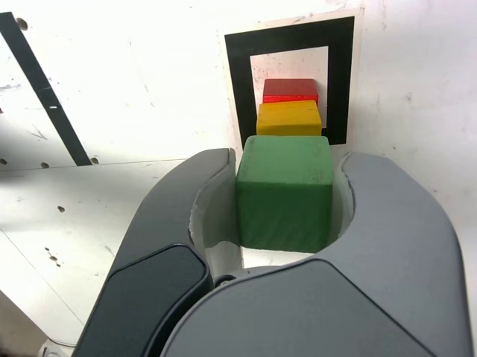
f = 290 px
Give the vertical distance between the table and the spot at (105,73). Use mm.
about 0mm

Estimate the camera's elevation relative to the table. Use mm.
about 249mm

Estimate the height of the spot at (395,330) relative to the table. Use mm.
about 221mm

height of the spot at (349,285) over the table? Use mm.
about 213mm

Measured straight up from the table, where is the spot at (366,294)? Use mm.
about 215mm

